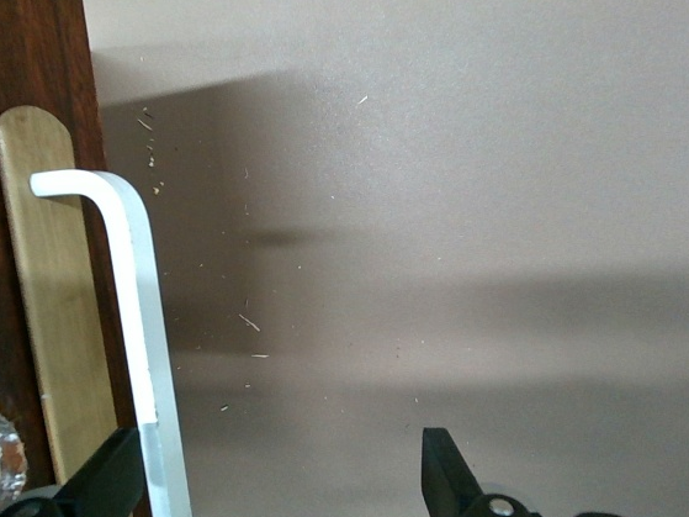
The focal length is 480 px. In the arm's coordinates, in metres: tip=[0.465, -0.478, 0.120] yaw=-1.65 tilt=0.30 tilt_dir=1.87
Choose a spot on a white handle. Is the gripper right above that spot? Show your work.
White handle: at (120, 204)
Where the gripper would land: (357, 325)
Gap right in the picture: about -0.043 m
Gap up in the picture: about 0.084 m
Picture right, in the arm's axes = (cos(yaw), sin(yaw)) = (cos(-1.65), sin(-1.65)) = (-0.079, -0.997)
Picture up, in the arm's axes = (-sin(yaw), cos(yaw)) = (0.997, -0.079)
Move = gap right * picture right + gap up * picture up = -0.043 * (-0.079, -0.997) + 0.084 * (0.997, -0.079) = (0.087, 0.036) m
Target = tip + move = (0.465, -0.478) + (0.087, 0.036) = (0.552, -0.442) m
Distance to move = sqrt(0.087^2 + 0.036^2) = 0.094 m
Lined up (within 0.02 m)? 0.094 >= 0.02, so no
